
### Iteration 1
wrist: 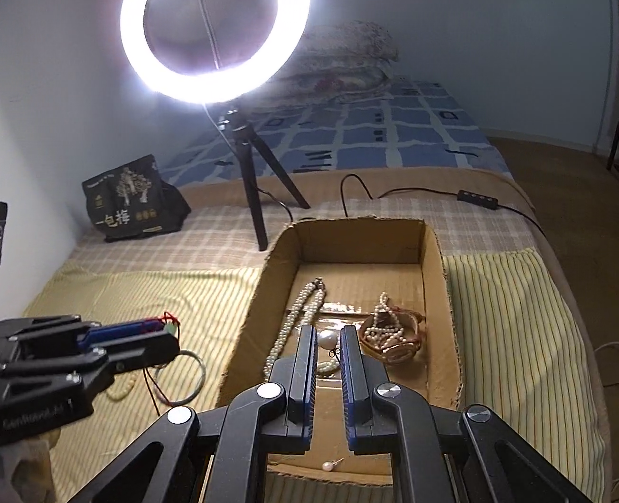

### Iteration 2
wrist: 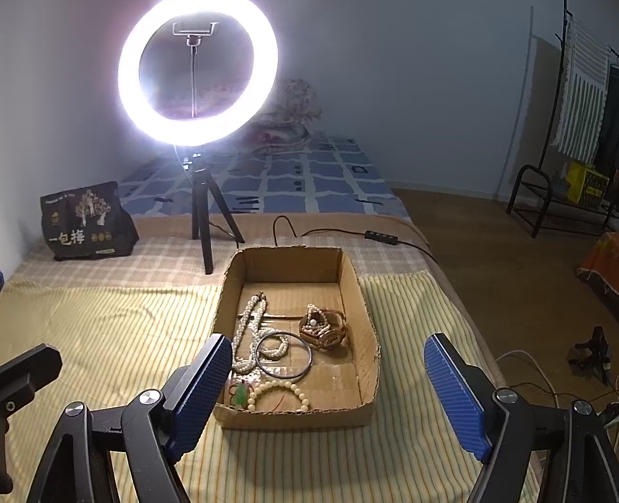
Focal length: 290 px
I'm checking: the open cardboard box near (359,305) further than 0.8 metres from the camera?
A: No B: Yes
A
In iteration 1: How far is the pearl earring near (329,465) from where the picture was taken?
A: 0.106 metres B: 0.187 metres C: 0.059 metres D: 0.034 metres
B
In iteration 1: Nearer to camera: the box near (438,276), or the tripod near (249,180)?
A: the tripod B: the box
B
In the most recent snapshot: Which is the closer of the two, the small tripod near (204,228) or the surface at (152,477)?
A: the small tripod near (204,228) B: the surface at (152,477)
B
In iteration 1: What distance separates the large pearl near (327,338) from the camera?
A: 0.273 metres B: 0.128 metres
A
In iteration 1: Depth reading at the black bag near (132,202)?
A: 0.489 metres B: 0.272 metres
A
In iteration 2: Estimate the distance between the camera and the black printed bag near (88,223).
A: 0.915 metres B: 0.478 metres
B
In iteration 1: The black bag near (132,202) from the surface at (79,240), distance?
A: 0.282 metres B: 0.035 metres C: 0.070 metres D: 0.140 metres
A
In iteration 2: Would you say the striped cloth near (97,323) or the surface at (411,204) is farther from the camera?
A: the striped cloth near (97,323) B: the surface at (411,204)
B
